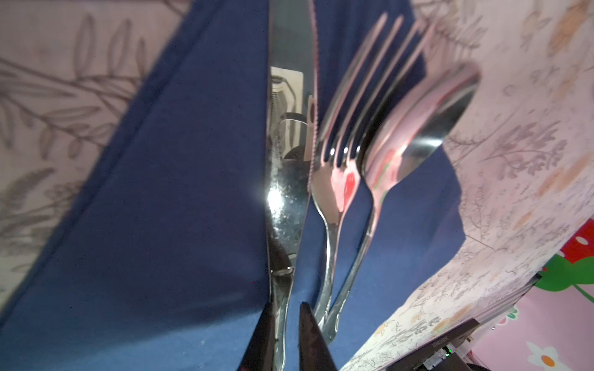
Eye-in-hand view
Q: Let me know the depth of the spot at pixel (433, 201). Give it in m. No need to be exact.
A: About 0.11 metres.
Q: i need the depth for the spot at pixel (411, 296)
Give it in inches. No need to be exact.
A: About 7 inches.
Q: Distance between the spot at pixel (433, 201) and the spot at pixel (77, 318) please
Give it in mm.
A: About 153 millimetres.
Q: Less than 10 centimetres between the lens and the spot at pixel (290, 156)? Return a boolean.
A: True
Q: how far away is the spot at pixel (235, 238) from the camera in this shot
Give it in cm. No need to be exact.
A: About 7 centimetres.
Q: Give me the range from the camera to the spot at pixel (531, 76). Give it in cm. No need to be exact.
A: About 10 centimetres.
